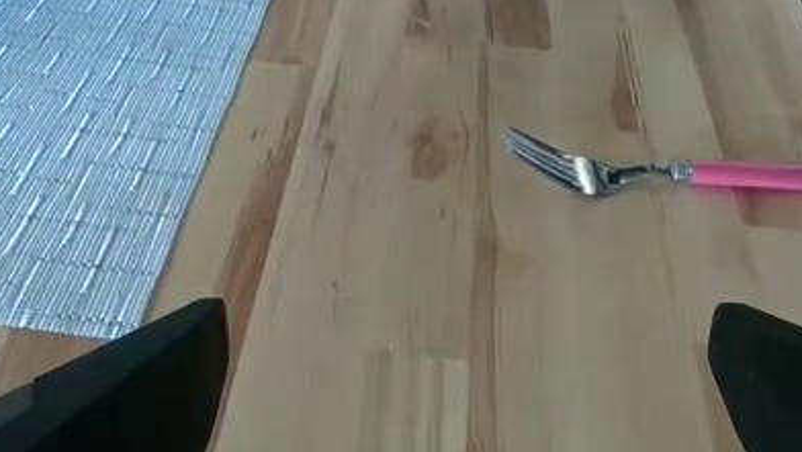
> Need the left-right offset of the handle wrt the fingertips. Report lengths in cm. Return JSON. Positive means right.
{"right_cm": 14.8}
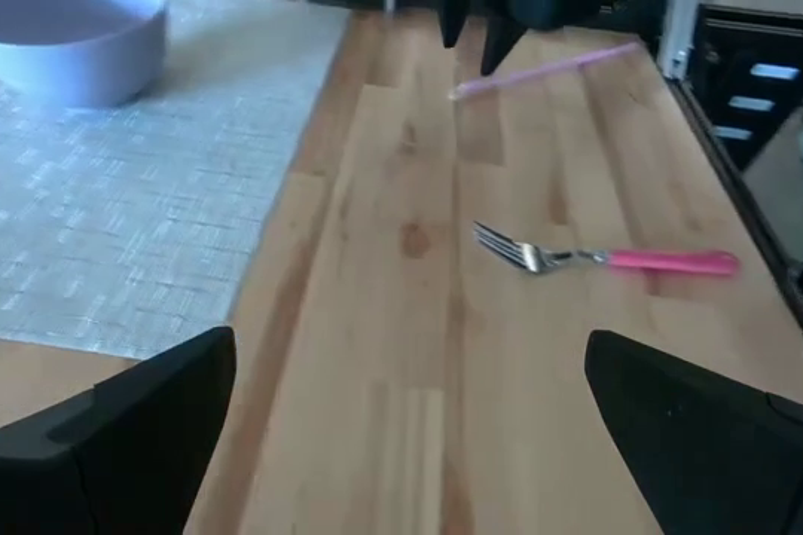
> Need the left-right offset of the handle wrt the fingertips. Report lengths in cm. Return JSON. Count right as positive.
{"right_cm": 21.9}
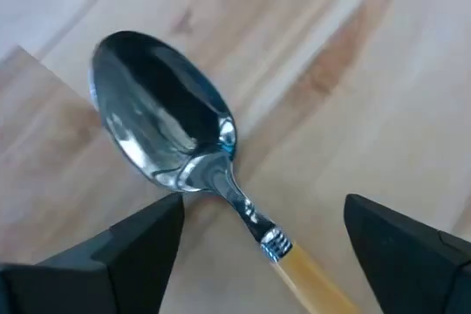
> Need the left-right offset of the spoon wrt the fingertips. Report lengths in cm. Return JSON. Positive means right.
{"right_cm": -3.9}
